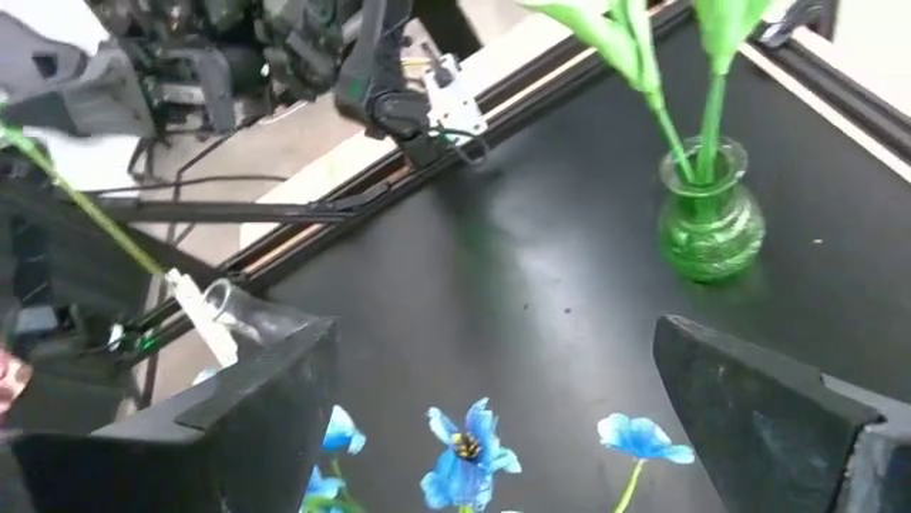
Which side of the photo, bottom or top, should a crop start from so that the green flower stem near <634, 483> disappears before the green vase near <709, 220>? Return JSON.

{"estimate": "bottom"}

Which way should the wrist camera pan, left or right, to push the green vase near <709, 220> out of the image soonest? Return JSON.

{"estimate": "left"}

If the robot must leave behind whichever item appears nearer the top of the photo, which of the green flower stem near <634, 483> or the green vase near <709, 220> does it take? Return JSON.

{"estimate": "the green flower stem"}

